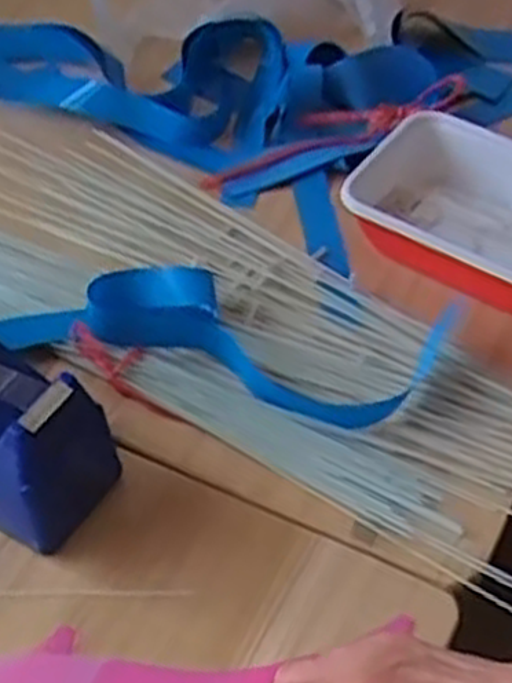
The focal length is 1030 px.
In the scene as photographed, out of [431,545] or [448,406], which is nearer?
[431,545]

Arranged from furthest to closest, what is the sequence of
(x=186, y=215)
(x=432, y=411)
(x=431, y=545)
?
(x=186, y=215) → (x=432, y=411) → (x=431, y=545)

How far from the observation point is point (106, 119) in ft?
2.561

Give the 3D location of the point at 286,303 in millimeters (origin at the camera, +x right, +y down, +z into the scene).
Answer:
(20, -23, 669)

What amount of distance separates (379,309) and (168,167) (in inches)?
8.14

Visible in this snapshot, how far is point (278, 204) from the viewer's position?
0.742 meters

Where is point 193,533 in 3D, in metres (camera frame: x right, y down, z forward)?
(-0.036, 0.110, 0.575)

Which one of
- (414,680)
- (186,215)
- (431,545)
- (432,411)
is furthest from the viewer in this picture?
(186,215)

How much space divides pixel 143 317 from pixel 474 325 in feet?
0.698

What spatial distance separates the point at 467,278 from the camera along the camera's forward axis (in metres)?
0.667

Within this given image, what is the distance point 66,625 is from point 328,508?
15.8 centimetres

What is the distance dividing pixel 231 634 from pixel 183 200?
1.085ft

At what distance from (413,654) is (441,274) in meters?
0.305

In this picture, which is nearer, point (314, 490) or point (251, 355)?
point (314, 490)

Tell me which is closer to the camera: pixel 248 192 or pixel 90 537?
pixel 90 537

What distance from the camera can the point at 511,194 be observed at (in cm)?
73.4

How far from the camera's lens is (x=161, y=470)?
59.6 cm

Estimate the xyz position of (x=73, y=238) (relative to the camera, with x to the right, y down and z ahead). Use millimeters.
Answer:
(-126, -69, 723)

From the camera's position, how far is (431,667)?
43.5 cm

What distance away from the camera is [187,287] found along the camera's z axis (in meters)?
0.653

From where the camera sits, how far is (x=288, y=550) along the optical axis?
57.0cm

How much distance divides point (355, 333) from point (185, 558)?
185 millimetres

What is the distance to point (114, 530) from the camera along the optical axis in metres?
0.575
